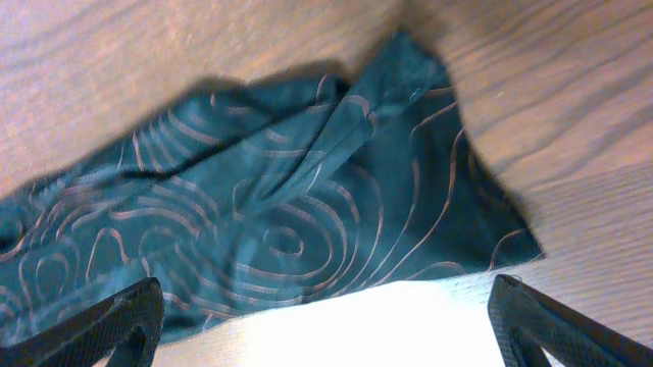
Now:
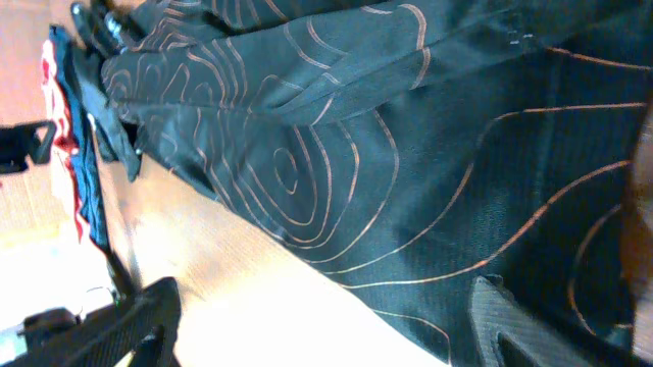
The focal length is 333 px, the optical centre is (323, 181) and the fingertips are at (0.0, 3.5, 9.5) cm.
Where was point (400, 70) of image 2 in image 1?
[361, 131]
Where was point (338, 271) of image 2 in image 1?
[370, 276]
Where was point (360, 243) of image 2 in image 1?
[379, 242]
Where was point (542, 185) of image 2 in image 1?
[445, 152]
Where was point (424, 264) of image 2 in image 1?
[422, 226]
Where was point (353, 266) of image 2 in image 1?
[380, 263]
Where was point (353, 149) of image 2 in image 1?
[341, 191]
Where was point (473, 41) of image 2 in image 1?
[394, 101]
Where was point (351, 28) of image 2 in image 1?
[310, 121]
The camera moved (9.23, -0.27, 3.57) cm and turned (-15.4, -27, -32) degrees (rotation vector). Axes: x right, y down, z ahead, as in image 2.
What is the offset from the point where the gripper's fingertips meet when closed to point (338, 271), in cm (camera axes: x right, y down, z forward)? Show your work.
Match in image 1: (370, 276)
Lens distortion: small
With the camera's turn undone = (370, 276) rotated by (15.4, 27, 32) degrees = (496, 252)
Shift in x = 496 − 338 = 158 px
Pixels from centre = 496 − 323 = 173 px
Depth = (focal length × move right − pixels from centre × move ahead) ÷ shift = (333 × 9.23 − 173 × 3.57) ÷ 158 = (3073.59 − 617.61) ÷ 158 = 2455.98 ÷ 158 = 15.5 cm
Right of the camera = (x − centre x) × depth ÷ focal length = (338 − 323) × 15.5 ÷ 333 = 0.7 cm
Down from the camera = (y − centre y) × depth ÷ focal length = (271 − 181) × 15.5 ÷ 333 = 4.2 cm
Offset = (right, down, depth) − fingertips = (0.7, 4.2, 15.5) − (0.0, 3.5, 9.5) = (0.7, 0.7, 6.0) cm
Between the fingers? no
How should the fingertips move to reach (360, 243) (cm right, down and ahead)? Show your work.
Match in image 1: (379, 242)
Lens distortion: small
With the camera's turn undone = (379, 242) rotated by (15.4, 27, 32) degrees = (530, 230)
Shift in x = 530 − 360 = 170 px
Pixels from centre = 530 − 323 = 207 px
Depth = (focal length × move right − pixels from centre × move ahead) ÷ shift = (333 × 9.23 − 207 × 3.57) ÷ 170 = (3073.59 − 738.99) ÷ 170 = 2334.6 ÷ 170 = 13.7 cm
Right of the camera = (x − centre x) × depth ÷ focal length = (360 − 323) × 13.7 ÷ 333 = 1.5 cm
Down from the camera = (y − centre y) × depth ÷ focal length = (243 − 181) × 13.7 ÷ 333 = 2.6 cm
Offset = (right, down, depth) − fingertips = (1.5, 2.6, 13.7) − (0.0, 3.5, 9.5) = (1.5, -0.9, 4.2) cm
Between the fingers? no
